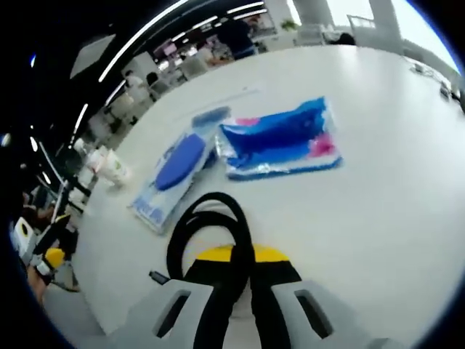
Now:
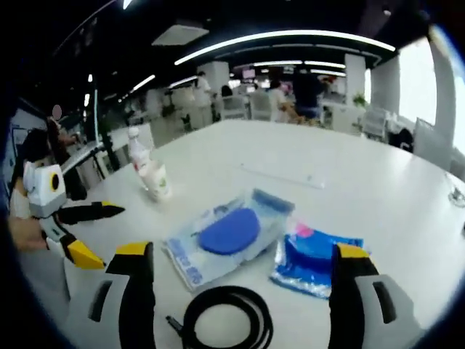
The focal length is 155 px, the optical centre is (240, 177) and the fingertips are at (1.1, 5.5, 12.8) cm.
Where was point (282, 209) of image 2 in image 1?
[220, 117]
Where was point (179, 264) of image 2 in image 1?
[143, 215]
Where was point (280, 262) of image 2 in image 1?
[229, 155]
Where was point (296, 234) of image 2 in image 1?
[238, 125]
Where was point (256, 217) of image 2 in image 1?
[199, 137]
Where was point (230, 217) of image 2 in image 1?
[177, 150]
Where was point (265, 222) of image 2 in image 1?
[208, 136]
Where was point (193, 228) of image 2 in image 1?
[150, 179]
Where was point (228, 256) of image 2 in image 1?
[183, 180]
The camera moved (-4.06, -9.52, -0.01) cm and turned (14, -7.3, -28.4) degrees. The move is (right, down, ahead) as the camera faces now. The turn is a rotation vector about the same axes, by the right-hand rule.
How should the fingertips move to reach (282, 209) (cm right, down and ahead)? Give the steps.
Same point in image 1: (220, 117)
Lens distortion: too large to triangulate
Estimated depth ≈ 26.1 cm
Right of the camera ≈ 7.4 cm
Down from the camera ≈ 5.8 cm
Offset = (right, down, depth) − fingertips = (7.4, 5.8, 26.1) − (1.1, 5.5, 12.8) = (6.3, 0.3, 13.3) cm
Is that point where the fingertips would close? no
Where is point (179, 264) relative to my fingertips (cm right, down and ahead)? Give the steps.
Same point in image 1: (143, 215)
Lens distortion: too large to triangulate
Estimated depth ≈ 18.1 cm
Right of the camera ≈ -8.7 cm
Down from the camera ≈ 12.4 cm
Offset = (right, down, depth) − fingertips = (-8.7, 12.4, 18.1) − (1.1, 5.5, 12.8) = (-9.8, 6.9, 5.3) cm
Is that point where the fingertips would close? no
